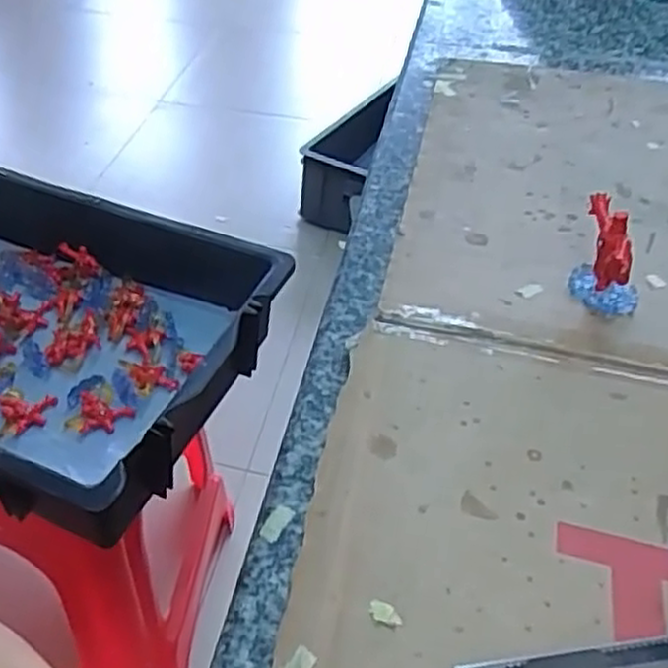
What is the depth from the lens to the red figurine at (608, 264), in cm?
38.4
